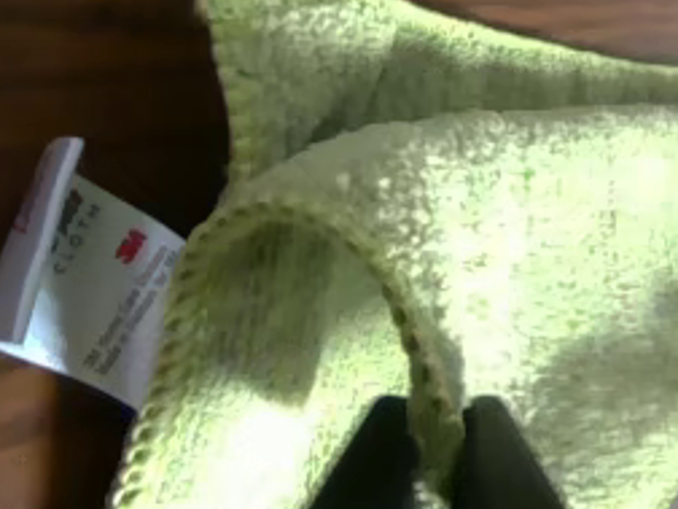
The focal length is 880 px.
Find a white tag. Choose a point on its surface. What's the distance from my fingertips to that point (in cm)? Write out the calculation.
Where the fingertips would meet: pixel (419, 437), depth ≈ 9.5 cm
White tag: pixel (73, 305), depth ≈ 10.3 cm
Ahead = object depth - fingertip depth = 10.3 - 9.5 = 0.8 cm
Right of the fingertips ≈ -4.1 cm
Down from the fingertips ≈ -1.3 cm
Distance = √(ahead² + right² + down²) = √(0.8² + (-4.1)² + (-1.3)²) = 4.4 cm
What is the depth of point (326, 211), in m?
0.099
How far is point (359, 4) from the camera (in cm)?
13.6
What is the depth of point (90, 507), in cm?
11.4
